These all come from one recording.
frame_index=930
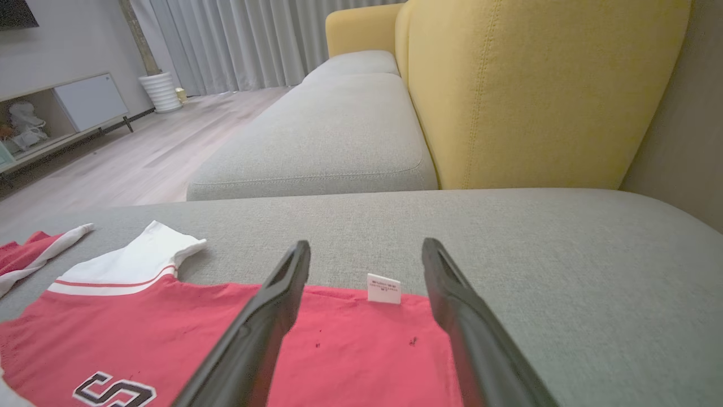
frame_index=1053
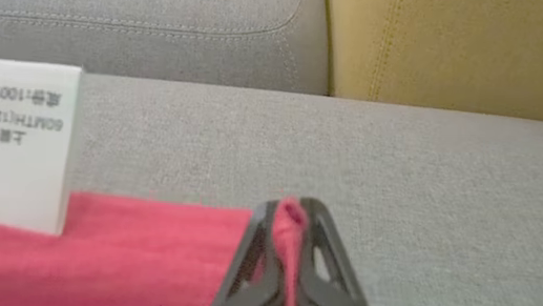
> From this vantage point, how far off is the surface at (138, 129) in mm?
Around 287 mm.
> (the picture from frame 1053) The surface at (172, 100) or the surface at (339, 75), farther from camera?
The surface at (339, 75).
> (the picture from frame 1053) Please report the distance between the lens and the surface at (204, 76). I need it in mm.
Around 467 mm.
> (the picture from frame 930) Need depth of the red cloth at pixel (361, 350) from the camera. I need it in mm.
Around 199 mm.
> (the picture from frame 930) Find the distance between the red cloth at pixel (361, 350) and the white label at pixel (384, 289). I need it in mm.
Around 49 mm.
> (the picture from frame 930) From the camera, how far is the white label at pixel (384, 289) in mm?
Around 224 mm.
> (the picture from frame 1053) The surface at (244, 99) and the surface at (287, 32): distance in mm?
Around 177 mm.
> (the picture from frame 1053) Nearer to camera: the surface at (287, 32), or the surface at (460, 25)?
The surface at (460, 25).
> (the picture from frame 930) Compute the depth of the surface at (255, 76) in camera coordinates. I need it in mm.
Around 3431 mm.
